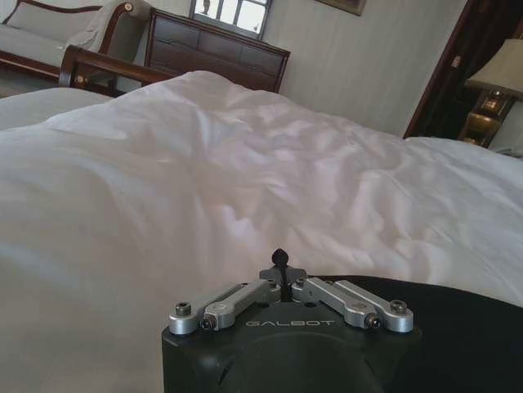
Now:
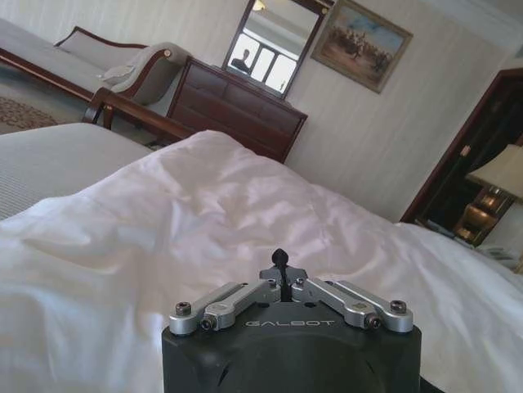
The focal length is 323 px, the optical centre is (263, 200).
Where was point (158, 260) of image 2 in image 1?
[198, 168]
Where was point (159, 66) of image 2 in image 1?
[123, 24]
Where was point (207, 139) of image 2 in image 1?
[199, 75]
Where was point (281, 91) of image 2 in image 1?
[257, 31]
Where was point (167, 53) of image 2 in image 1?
[128, 7]
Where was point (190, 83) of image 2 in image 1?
[160, 37]
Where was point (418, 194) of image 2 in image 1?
[414, 116]
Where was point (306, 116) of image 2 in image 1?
[288, 53]
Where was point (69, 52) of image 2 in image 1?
[19, 28]
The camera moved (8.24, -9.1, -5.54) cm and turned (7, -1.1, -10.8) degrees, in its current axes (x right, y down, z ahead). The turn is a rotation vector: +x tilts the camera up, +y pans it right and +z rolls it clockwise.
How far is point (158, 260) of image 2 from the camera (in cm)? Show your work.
In image 1: (198, 168)
Lens distortion: small
Corrected for the turn = (198, 168) rotated by (-7, 1.1, 10.8) degrees = (208, 196)
Disparity in y = 196 - 260 = -64 px
Pixels from centre = 196 - 200 = -4 px
Depth = (focal length × move down - pixels from centre × move ahead) / disparity = (323 × (-9.1) - (-4) × (-5.54)) / (-64) = (-2939.3 - 22.16) / (-64) = -2961.46 / (-64) = 46.3 cm
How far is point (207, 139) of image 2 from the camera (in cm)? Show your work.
In image 1: (199, 75)
Lens distortion: small
Corrected for the turn = (199, 75) rotated by (-7, 1.1, 10.8) degrees = (228, 110)
Disparity in y = 110 - 139 = -29 px
Pixels from centre = 110 - 200 = -90 px
Depth = (focal length × move down - pixels from centre × move ahead) / disparity = (323 × (-9.1) - (-90) × (-5.54)) / (-29) = (-2939.3 - 498.6) / (-29) = -3437.9 / (-29) = 118.5 cm
